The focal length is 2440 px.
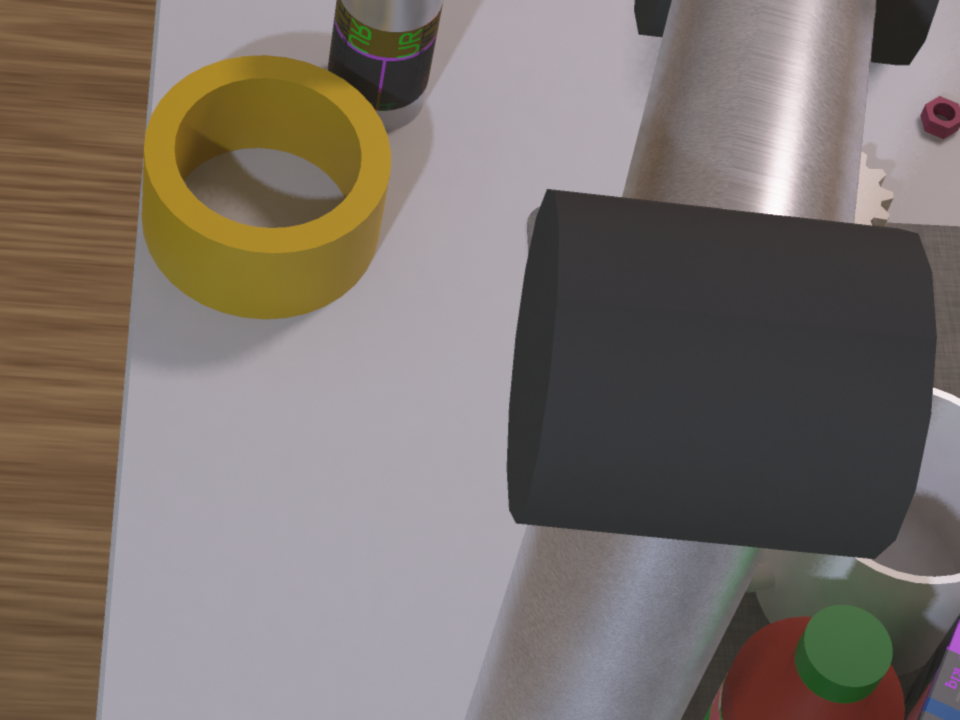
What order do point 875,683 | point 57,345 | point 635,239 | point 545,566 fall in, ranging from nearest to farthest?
1. point 635,239
2. point 545,566
3. point 875,683
4. point 57,345

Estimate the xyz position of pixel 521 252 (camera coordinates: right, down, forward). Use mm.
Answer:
(18, -46, 1042)

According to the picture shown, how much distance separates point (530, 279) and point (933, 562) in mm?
527

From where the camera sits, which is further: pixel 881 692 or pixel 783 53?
pixel 881 692

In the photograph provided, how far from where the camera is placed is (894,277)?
45.9cm

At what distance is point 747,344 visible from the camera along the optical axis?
1.473ft

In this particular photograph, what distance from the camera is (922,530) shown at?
0.989 m

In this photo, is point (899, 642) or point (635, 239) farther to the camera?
point (899, 642)

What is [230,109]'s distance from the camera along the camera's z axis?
1.024 meters

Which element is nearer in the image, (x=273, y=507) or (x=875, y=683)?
(x=875, y=683)

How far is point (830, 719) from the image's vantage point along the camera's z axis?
0.816 m

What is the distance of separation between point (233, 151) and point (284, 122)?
0.095 feet

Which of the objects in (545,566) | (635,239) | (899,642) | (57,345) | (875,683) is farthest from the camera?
(57,345)

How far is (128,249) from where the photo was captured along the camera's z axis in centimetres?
196.8

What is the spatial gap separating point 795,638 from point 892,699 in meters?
0.040

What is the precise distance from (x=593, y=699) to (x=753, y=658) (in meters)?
0.294

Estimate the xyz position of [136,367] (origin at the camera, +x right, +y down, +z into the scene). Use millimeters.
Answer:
(-139, 3, 986)

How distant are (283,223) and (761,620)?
0.858 feet

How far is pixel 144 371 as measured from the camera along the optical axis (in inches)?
38.78

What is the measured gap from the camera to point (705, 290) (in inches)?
17.77

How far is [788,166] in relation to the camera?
0.501 metres

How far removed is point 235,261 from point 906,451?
1.809ft

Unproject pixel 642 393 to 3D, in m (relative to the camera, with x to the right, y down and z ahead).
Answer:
(0.030, 0.006, 0.447)
